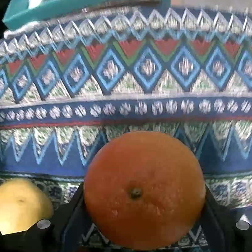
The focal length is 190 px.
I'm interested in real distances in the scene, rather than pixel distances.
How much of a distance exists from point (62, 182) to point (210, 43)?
0.20m

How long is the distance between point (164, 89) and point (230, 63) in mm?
75

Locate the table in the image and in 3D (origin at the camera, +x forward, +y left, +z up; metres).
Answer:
(151, 87), at (0.173, -0.023, 0.035)

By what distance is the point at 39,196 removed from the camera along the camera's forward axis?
4.72 inches

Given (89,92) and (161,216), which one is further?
(89,92)

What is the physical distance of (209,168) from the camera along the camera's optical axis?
0.14m

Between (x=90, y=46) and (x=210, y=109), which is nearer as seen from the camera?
(x=210, y=109)

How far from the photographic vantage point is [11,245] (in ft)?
0.20

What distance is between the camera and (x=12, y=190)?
11.2 cm

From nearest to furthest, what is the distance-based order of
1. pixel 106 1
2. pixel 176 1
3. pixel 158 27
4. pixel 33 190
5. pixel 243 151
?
pixel 33 190
pixel 243 151
pixel 158 27
pixel 106 1
pixel 176 1

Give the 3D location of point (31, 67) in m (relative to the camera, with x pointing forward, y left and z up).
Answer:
(0.195, 0.111, 0.070)

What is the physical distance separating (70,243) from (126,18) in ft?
0.65

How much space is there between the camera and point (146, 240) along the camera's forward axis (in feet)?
0.27

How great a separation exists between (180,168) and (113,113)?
0.10 m

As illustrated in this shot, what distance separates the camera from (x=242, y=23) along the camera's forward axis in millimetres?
162

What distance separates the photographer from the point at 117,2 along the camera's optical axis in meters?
0.31

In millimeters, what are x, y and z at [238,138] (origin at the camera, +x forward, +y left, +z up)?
(148, -100, -10)

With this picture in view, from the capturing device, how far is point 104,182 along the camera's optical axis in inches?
3.49
